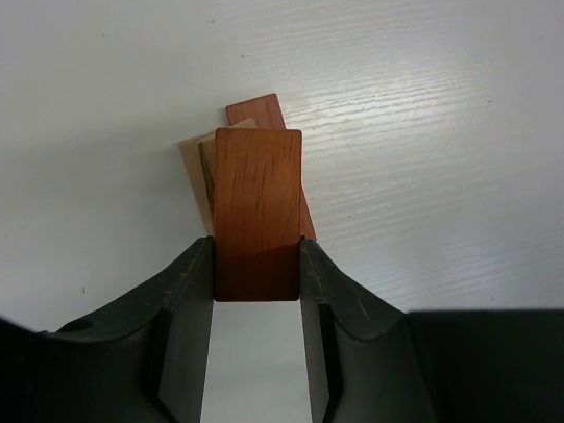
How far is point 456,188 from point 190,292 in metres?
0.21

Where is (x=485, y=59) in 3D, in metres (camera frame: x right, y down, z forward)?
(0.123, -0.092, 0.244)

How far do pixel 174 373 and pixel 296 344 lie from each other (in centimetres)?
18.9

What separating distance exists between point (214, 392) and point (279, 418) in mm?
48

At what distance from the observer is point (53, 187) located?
0.779ft

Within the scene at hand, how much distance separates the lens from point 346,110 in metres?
0.24

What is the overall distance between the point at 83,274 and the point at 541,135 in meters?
0.30

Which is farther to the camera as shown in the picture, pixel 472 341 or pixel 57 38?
pixel 57 38

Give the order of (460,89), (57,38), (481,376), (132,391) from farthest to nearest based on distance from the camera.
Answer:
(460,89) → (57,38) → (132,391) → (481,376)

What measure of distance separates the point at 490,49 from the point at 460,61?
2.0cm

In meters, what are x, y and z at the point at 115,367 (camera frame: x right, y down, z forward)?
(-0.023, 0.022, 0.056)

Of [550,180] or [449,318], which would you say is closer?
[449,318]

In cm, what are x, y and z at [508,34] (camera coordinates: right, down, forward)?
(13.6, -10.6, 24.3)

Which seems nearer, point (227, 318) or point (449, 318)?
point (449, 318)

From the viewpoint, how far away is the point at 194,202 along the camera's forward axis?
0.805 feet

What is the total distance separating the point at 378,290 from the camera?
0.868ft

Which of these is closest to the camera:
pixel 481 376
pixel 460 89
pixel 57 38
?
pixel 481 376

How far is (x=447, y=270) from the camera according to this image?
26.6cm

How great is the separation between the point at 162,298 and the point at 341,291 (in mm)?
40

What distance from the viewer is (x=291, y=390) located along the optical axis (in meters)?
0.27

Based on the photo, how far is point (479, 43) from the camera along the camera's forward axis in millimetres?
242

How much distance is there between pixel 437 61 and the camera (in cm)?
24.2

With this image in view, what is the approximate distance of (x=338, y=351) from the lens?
0.204ft
